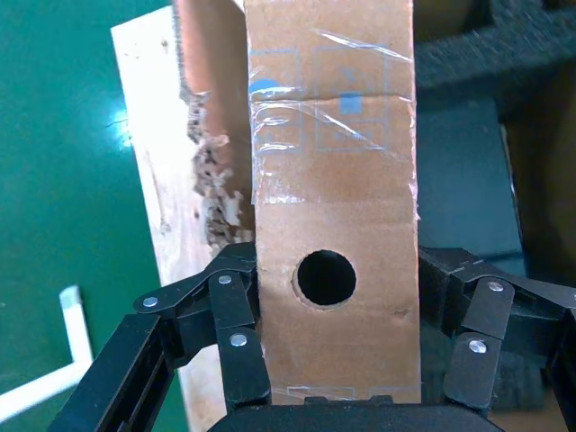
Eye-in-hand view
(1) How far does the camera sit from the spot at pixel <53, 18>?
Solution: roughly 44.6 centimetres
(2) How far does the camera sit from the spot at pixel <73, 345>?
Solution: roughly 46.7 centimetres
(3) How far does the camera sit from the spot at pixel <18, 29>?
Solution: roughly 45.7 centimetres
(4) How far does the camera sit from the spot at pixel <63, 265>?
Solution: roughly 46.6 centimetres
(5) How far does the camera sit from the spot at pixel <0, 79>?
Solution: roughly 46.7 centimetres
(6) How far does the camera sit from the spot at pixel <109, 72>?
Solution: roughly 43.4 centimetres
